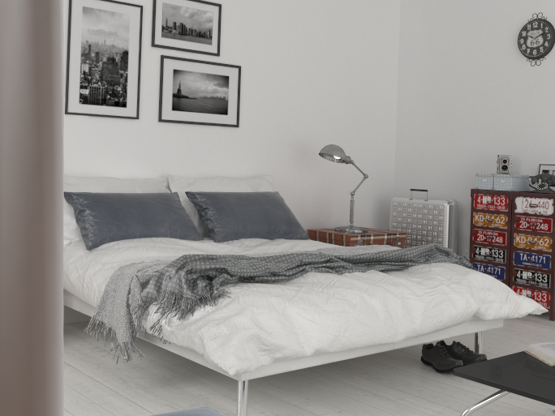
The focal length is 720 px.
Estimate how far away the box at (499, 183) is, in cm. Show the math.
Edges: (475, 181), (528, 183)
True span ≈ 42.7 cm
Span in pixels = sqrt((528 - 475)^2 + (183 - 181)^2) = 53 px
Depth = focal length * true span / span in pixels = 720 * 42.7 / 53 = 580.1 cm
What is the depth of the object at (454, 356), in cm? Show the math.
Edges: (426, 364), (481, 353)
True span ≈ 31.1 cm
Span in pixels = sqrt((481 - 426)^2 + (364 - 353)^2) = 56 px
Depth = focal length * true span / span in pixels = 720 * 31.1 / 56 = 399.9 cm
